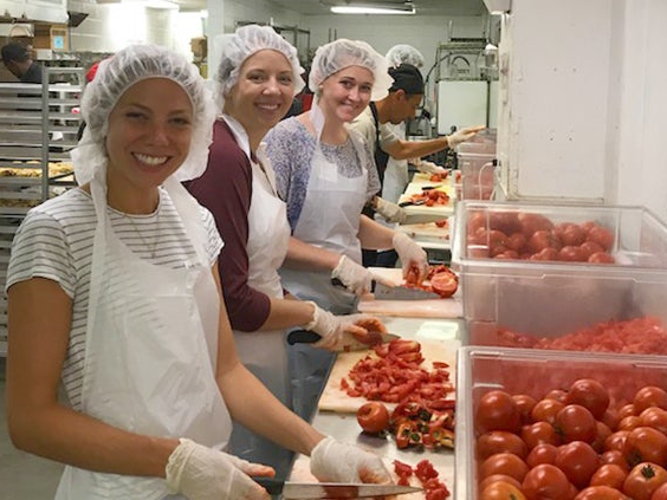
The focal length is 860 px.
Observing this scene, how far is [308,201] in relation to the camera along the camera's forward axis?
369 cm

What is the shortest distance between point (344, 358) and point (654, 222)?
1.23 m

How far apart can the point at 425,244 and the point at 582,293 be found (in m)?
2.61

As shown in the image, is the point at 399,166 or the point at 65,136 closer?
the point at 65,136

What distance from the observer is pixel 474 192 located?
5.21 m

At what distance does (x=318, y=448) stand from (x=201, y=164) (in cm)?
77

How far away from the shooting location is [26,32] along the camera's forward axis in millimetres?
7797

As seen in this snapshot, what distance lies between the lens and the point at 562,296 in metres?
2.60

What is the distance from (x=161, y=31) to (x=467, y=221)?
32.4 feet

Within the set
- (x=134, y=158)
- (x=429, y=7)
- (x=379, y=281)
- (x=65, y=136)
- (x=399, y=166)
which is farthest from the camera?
(x=429, y=7)

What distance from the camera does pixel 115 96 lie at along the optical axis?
6.21 ft

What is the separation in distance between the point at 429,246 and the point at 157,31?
8.21m

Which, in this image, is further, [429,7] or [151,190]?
[429,7]

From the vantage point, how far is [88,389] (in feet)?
5.76

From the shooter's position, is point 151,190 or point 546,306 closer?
point 151,190

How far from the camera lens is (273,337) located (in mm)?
2867

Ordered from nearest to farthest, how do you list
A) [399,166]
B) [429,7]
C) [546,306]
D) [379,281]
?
1. [546,306]
2. [379,281]
3. [399,166]
4. [429,7]

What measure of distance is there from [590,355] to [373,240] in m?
2.24

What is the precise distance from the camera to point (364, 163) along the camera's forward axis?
4023mm

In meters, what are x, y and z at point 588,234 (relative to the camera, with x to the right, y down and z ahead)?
(0.97, -0.06, 3.28)

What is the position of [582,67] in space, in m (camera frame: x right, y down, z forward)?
(1.07, -0.78, 3.70)

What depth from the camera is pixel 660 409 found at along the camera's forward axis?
1.85 meters

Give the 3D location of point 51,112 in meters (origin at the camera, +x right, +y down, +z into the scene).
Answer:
(-1.86, -0.91, 5.71)
